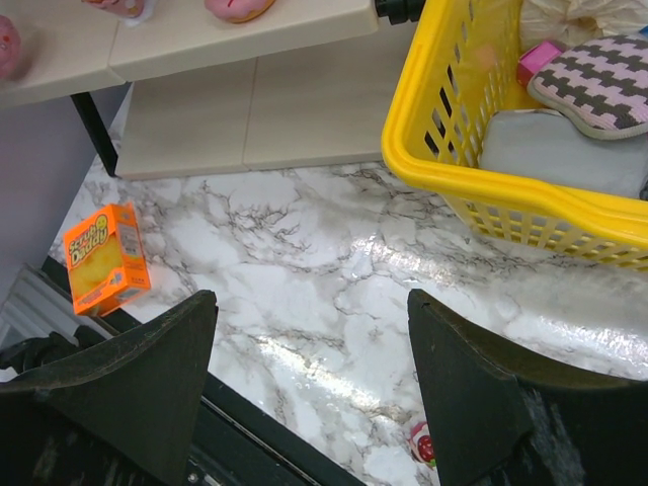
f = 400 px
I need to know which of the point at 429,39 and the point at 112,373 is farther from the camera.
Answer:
the point at 429,39
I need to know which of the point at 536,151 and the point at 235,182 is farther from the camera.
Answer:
the point at 235,182
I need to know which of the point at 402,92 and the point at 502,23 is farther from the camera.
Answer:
the point at 502,23
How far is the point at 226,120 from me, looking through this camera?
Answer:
~547 mm
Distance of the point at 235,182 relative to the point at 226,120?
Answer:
~86 mm
